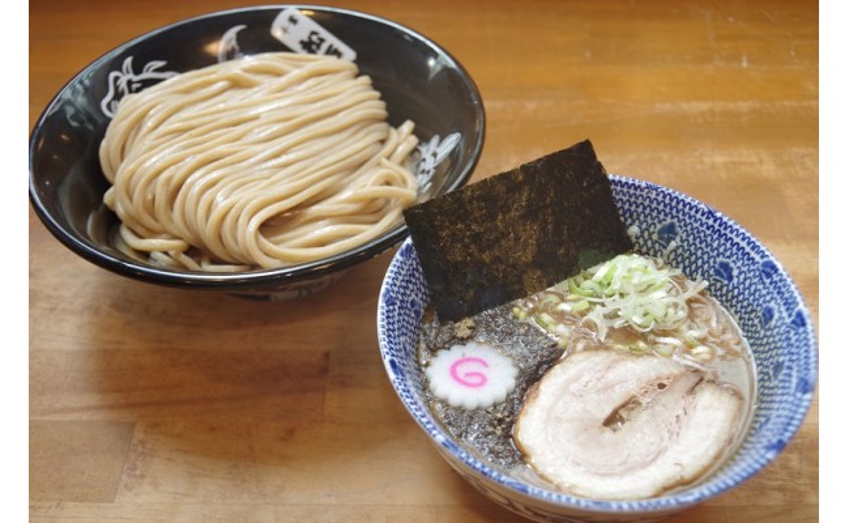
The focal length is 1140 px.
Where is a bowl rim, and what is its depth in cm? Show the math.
Position in the image: (580, 502)
Endpoints: (408, 412), (811, 392)
Size in the image = sqrt((811 - 408)^2 + (412 - 392)^2) = 403 px
Physical size ≈ 13.6 cm
Distance = focal length * physical size / size in the image = 1140 * 13.6 / 403 = 38.5 cm
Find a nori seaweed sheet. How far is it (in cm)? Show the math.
Position in the image: (516, 232)
Endpoints: (422, 268), (610, 192)
Size in the image = sqrt((610 - 422)^2 + (268 - 192)^2) = 203 px
Physical size ≈ 8.5 cm
Distance = focal length * physical size / size in the image = 1140 * 8.5 / 203 = 47.7 cm
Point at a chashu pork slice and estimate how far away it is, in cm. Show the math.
Position in the image: (623, 425)
Endpoints: (516, 428), (738, 420)
Size in the image = sqrt((738 - 516)^2 + (428 - 420)^2) = 222 px
Physical size ≈ 8.4 cm
Distance = focal length * physical size / size in the image = 1140 * 8.4 / 222 = 43.1 cm
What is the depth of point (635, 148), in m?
0.641
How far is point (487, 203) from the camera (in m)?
0.474
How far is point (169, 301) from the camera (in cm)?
55.3
